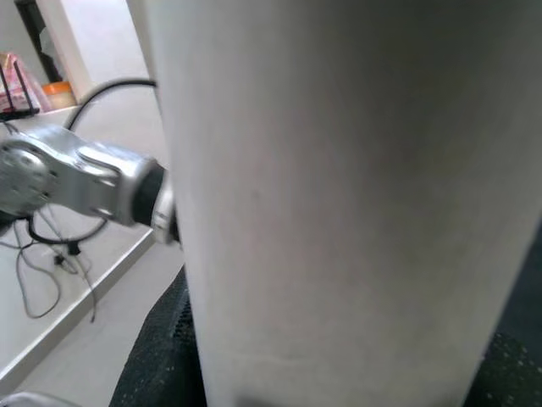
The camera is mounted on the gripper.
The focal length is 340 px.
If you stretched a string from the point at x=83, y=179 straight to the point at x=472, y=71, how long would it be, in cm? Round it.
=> 27
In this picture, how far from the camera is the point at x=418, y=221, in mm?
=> 46
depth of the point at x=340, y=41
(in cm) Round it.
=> 4
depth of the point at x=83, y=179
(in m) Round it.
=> 0.26
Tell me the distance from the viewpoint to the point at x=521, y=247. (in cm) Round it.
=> 5
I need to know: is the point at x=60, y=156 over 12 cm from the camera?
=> yes
